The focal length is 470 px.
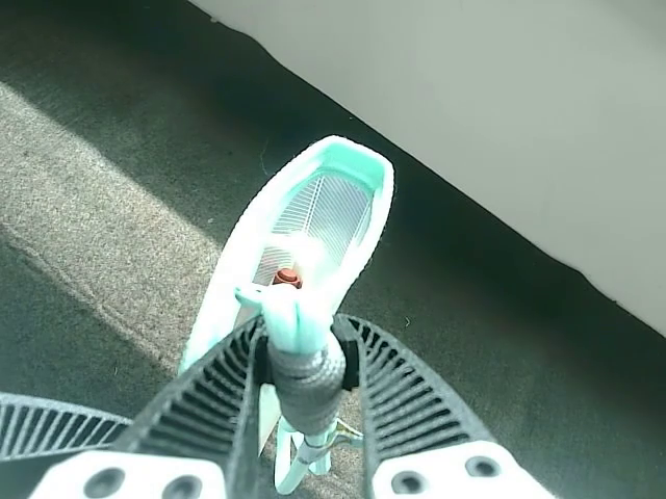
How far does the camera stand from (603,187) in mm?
384

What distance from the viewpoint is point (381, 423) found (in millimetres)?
90

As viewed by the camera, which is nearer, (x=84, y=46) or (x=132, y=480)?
(x=132, y=480)

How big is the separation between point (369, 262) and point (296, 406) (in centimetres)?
31.5

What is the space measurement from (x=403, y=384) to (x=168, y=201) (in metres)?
0.359

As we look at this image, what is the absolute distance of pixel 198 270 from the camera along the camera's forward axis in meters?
0.390

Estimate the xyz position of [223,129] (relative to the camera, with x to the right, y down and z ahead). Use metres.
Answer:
(-0.103, -0.112, 0.470)

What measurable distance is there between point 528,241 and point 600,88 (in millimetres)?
189

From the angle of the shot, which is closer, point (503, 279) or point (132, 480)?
point (132, 480)

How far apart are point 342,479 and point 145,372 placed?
0.520 ft

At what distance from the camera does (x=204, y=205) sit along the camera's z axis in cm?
42.2

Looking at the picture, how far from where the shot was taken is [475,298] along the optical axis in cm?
43.9

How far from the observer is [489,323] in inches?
16.90

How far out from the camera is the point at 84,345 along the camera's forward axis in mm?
335

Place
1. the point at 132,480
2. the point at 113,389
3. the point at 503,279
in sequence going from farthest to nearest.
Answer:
1. the point at 503,279
2. the point at 113,389
3. the point at 132,480

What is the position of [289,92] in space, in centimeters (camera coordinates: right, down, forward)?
(-4.1, -16.4, 51.5)

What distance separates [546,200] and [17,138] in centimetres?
46.7

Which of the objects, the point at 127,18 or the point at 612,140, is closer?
the point at 612,140

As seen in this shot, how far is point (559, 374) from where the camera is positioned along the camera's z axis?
0.419 metres

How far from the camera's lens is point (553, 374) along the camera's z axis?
41.8 centimetres

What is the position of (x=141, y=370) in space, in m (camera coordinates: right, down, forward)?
(-0.132, 0.091, 0.336)

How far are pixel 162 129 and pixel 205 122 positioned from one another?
0.137ft

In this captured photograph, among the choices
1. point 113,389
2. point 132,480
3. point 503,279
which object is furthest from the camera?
point 503,279
